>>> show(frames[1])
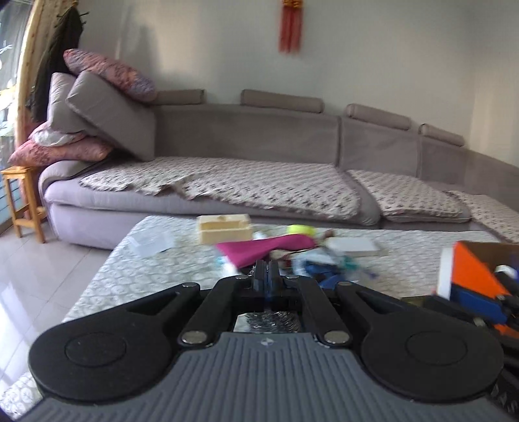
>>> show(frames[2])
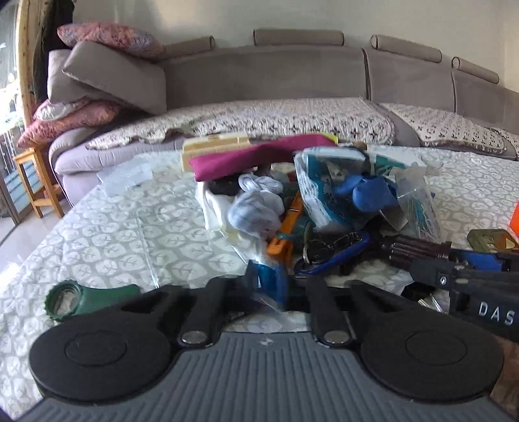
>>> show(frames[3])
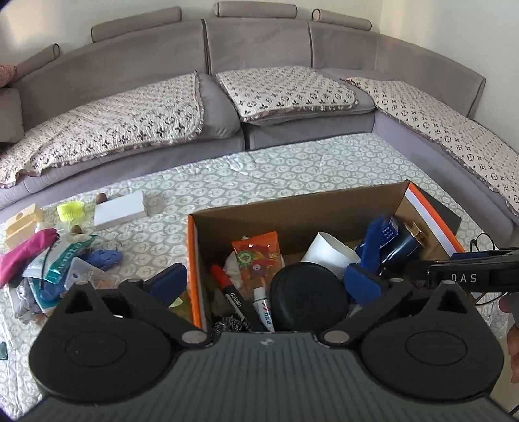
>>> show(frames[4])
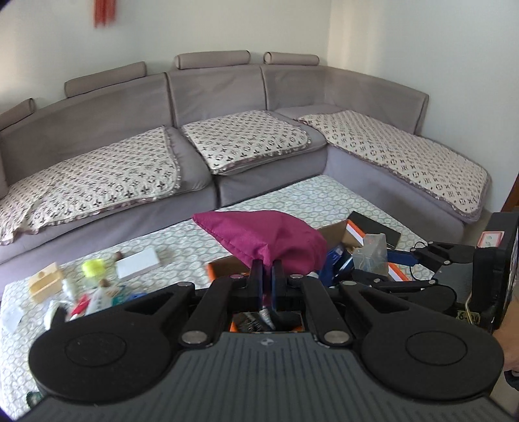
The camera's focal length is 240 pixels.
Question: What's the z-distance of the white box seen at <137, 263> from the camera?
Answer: 0.46 m

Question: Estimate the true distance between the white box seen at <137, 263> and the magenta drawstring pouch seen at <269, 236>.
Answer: 0.44 m

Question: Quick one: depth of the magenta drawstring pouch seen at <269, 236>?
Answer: 0.15 m

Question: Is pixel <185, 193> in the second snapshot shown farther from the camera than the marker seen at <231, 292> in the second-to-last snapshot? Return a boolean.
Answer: True

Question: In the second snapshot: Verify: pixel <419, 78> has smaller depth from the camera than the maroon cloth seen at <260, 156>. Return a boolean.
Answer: False

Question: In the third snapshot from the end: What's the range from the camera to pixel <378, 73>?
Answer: 1.27 m

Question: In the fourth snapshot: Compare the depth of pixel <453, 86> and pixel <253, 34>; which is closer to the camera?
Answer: Pixel <453, 86>

